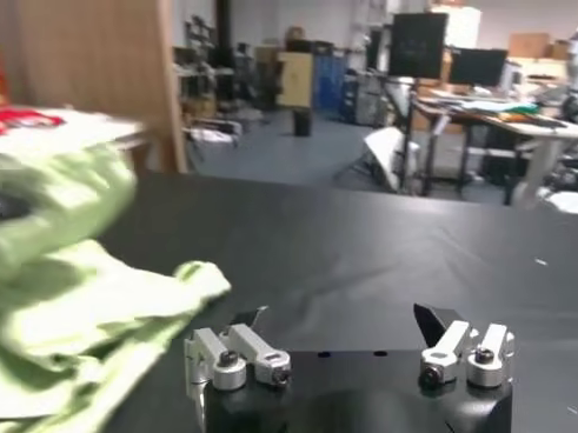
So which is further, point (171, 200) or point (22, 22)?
point (22, 22)
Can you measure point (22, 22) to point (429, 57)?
5.5 ft
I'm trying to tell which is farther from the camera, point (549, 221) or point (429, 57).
point (429, 57)
